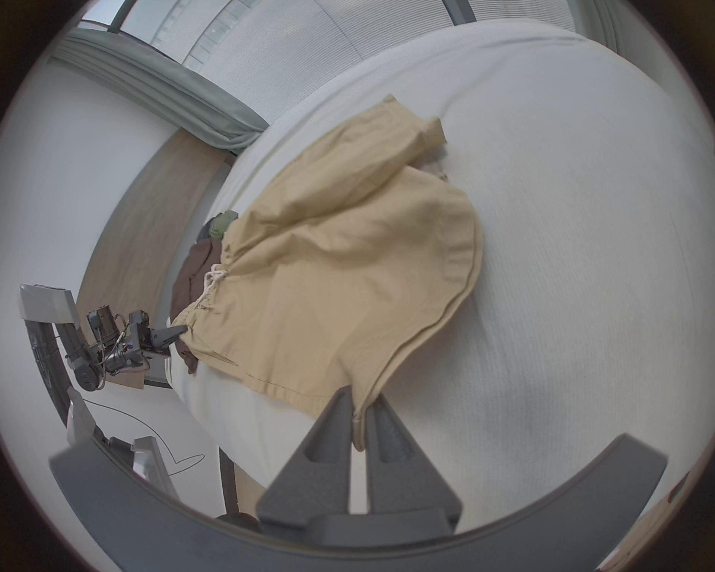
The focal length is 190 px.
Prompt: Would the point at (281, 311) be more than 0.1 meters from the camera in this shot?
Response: Yes

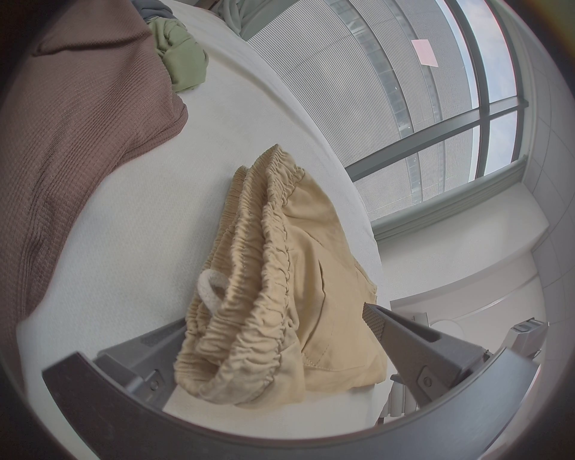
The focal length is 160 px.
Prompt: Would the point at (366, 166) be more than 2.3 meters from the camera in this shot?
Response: No

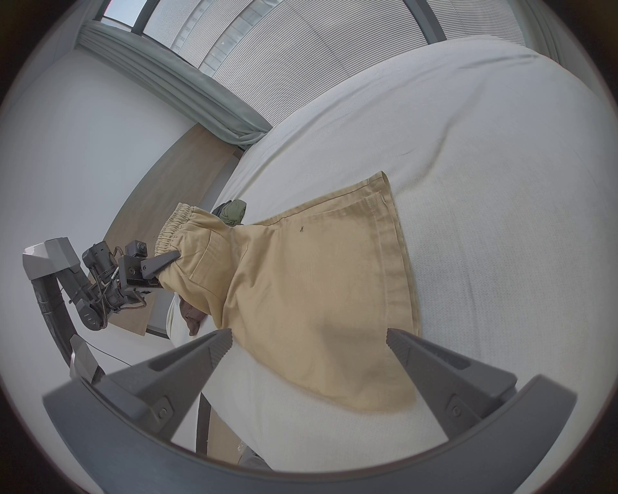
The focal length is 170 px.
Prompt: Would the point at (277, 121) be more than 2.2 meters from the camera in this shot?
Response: No

